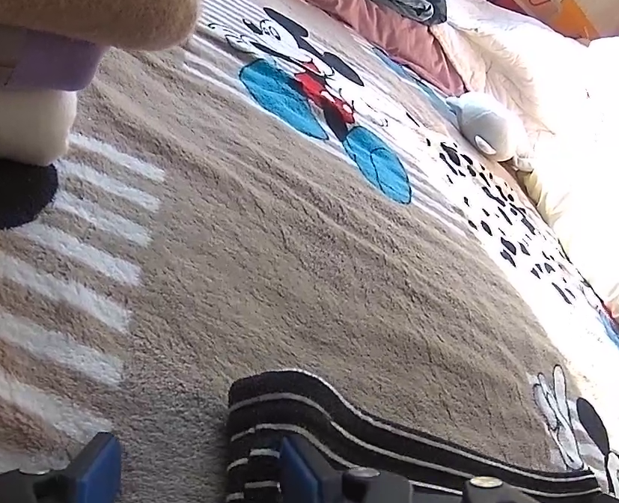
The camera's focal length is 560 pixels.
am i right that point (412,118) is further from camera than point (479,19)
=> No.
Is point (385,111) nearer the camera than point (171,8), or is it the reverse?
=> Point (171,8).
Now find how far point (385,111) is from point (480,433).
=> 44.4 cm.
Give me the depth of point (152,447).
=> 15.8 cm.
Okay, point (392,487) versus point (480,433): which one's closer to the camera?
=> Point (392,487).
